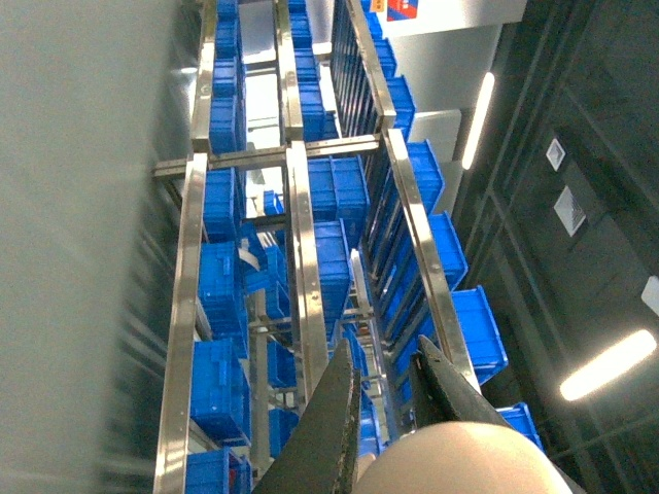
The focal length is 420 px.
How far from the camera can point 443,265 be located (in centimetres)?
187.2

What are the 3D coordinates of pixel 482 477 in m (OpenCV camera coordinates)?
(0.021, 0.033, 0.060)

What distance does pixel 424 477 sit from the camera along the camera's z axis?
0.266ft

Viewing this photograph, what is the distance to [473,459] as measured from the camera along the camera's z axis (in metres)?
0.063

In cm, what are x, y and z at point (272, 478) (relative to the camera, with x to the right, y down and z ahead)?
(-1.0, 3.3, 6.1)

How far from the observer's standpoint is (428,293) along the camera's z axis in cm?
174.1

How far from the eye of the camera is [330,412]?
2.87 inches

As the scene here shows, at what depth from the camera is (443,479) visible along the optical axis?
7.6cm

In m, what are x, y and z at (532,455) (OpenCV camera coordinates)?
(0.029, 0.030, 0.061)

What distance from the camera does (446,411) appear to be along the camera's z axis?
73 mm

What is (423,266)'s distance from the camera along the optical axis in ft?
5.957

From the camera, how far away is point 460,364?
5.052ft
